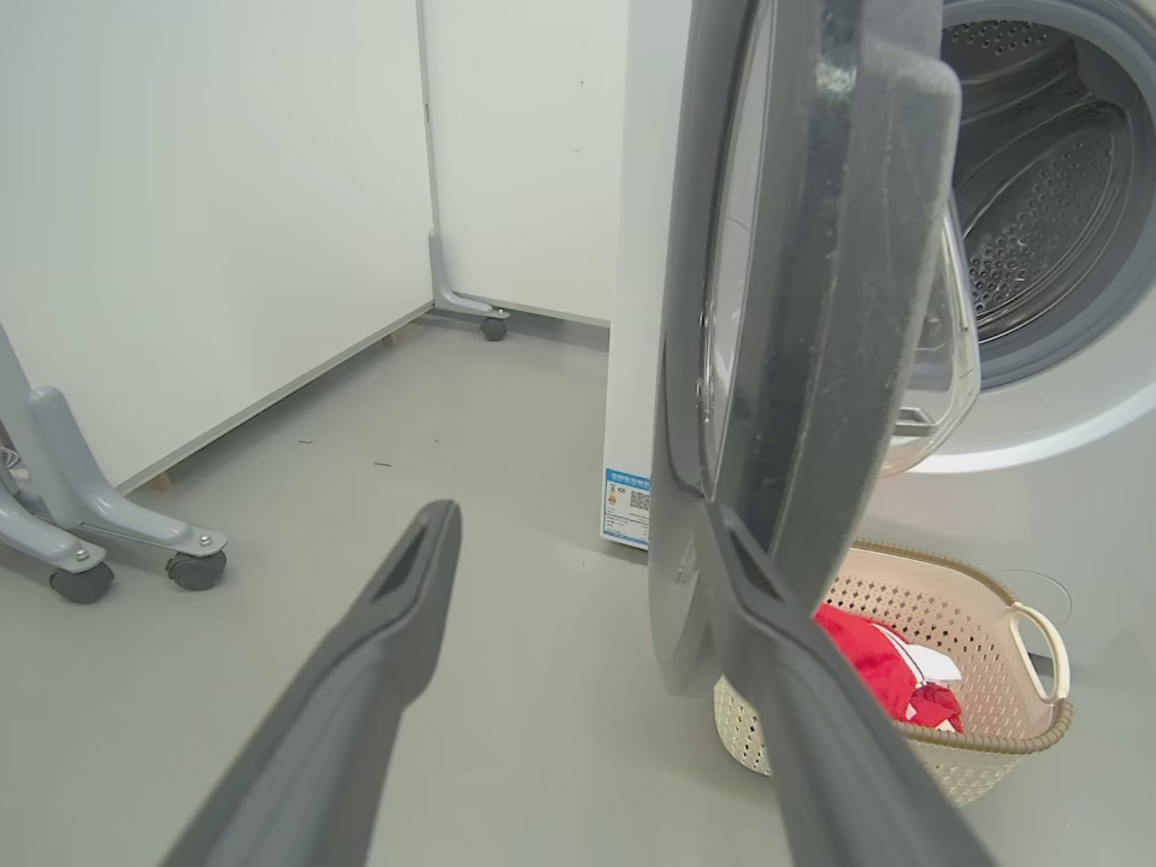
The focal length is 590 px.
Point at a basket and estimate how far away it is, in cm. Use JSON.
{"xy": [906, 588], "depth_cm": 58.6}
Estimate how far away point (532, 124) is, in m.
1.070
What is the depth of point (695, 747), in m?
0.515
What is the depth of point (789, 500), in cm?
13.5
